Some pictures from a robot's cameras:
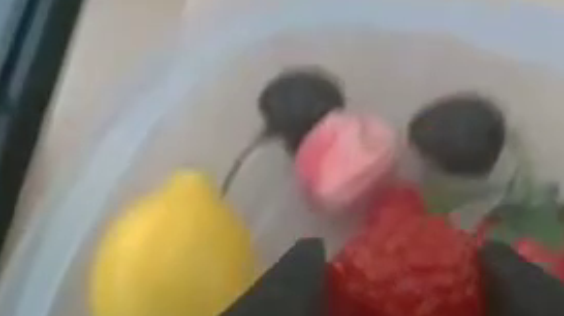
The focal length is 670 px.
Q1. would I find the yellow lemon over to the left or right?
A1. left

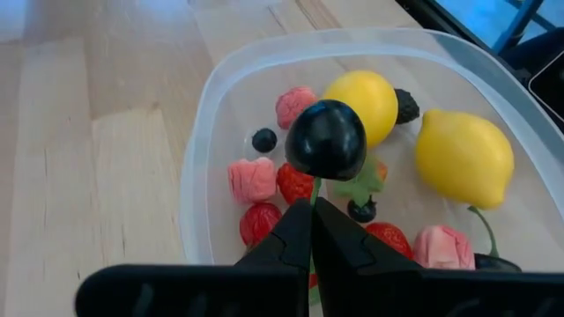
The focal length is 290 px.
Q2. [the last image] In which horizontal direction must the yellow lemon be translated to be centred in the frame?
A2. left

